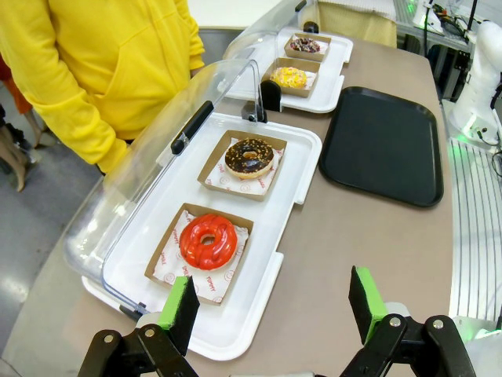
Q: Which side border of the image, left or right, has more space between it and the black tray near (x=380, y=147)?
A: Left.
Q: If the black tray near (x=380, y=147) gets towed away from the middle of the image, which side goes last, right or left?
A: Left.
